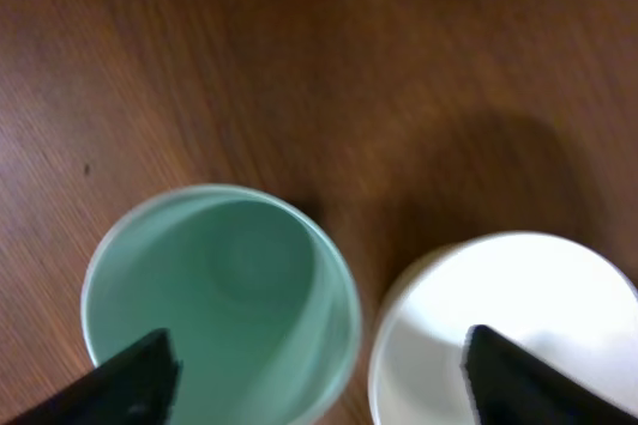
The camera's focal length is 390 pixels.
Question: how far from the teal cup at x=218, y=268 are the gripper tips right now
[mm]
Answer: 103

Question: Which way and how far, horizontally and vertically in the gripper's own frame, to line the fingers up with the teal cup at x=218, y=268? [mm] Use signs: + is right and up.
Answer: -50, -34

